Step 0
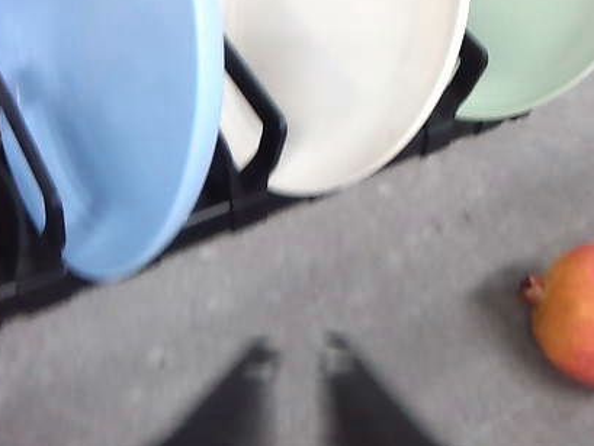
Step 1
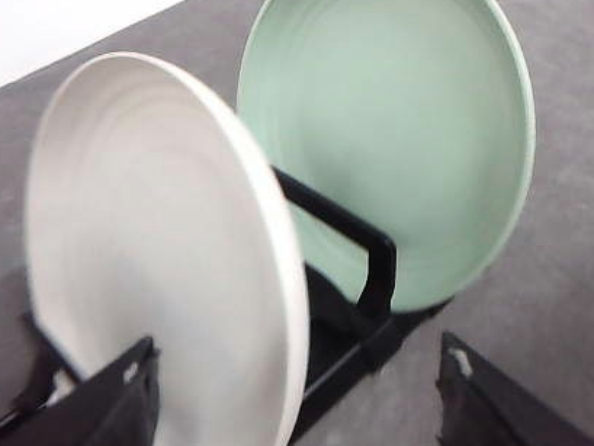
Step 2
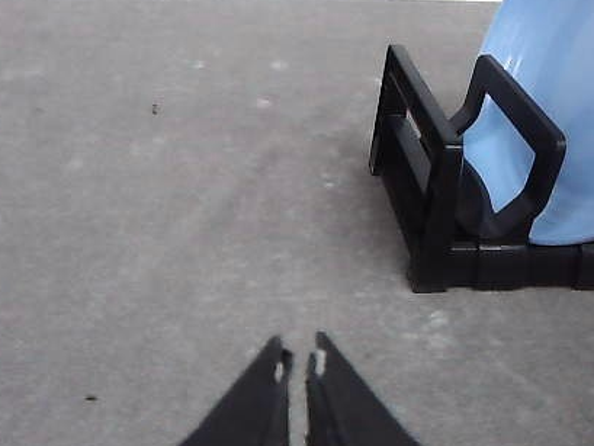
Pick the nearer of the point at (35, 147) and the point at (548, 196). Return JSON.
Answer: {"answer": "point at (548, 196)"}
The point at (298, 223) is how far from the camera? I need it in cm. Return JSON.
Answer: {"answer_cm": 35.7}
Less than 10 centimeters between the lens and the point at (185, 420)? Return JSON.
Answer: {"answer": false}
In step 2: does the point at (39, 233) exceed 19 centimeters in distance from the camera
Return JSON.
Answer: {"answer": true}
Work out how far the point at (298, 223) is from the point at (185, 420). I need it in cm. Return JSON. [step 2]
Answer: {"answer_cm": 13.8}
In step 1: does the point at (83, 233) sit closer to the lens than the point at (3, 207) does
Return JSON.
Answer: {"answer": true}
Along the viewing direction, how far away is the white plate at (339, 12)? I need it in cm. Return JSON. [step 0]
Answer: {"answer_cm": 37.3}
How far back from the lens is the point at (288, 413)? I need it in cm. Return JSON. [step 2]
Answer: {"answer_cm": 10.5}
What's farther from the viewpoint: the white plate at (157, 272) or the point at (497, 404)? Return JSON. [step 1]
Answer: {"answer": "white plate at (157, 272)"}
